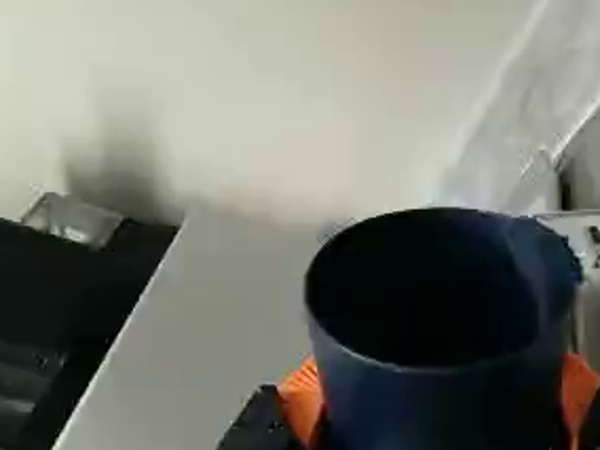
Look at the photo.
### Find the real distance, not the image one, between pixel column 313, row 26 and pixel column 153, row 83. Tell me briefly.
About 19.7 cm apart.

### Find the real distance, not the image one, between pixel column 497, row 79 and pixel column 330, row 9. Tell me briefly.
About 16.3 cm apart.

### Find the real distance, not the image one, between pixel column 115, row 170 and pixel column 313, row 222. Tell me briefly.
About 24.9 cm apart.

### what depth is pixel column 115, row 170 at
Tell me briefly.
Approximately 71.8 cm.

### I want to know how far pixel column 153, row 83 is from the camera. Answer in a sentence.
It's 60.5 cm away.

